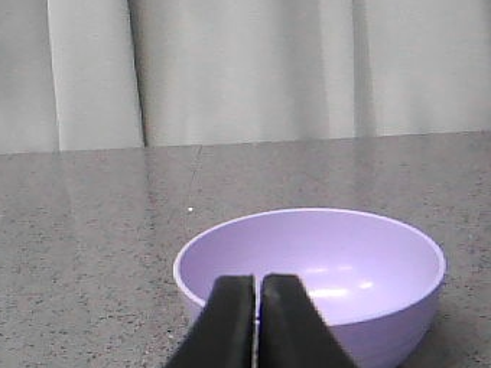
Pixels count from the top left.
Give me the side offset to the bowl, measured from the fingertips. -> It comes to 6.3 centimeters right.
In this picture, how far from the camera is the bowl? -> Somewhere near 39.7 centimeters.
